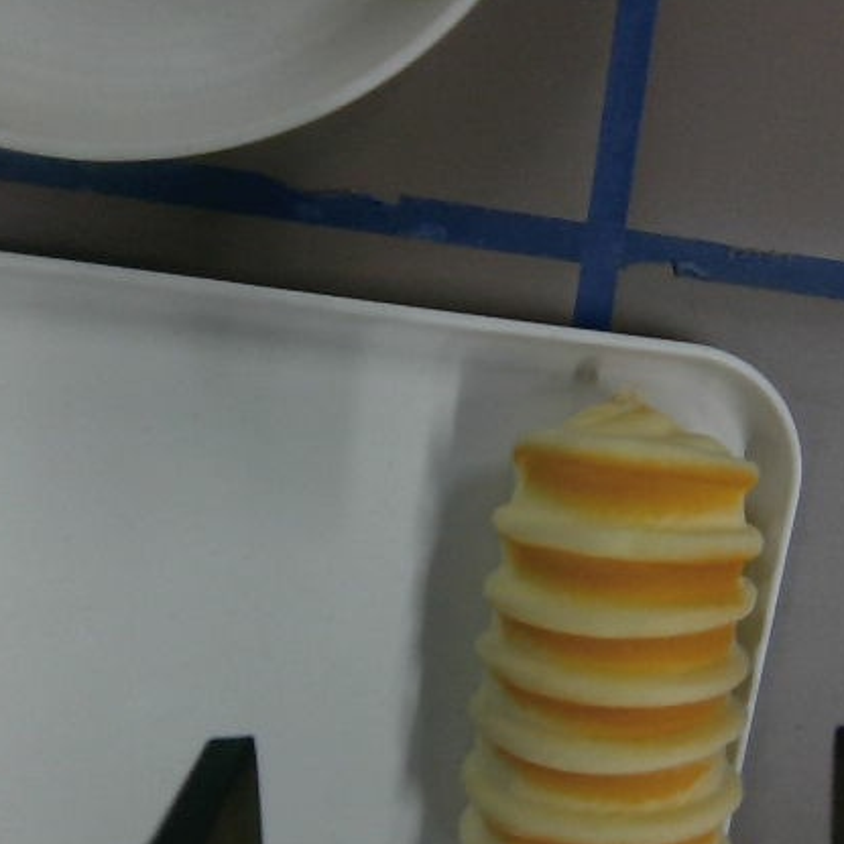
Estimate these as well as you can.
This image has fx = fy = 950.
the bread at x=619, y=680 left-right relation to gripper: right
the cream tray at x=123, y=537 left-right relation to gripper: left
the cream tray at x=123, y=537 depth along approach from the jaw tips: 2.8 in
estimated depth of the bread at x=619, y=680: 8.0 in
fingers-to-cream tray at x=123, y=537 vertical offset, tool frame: 0.8 in up
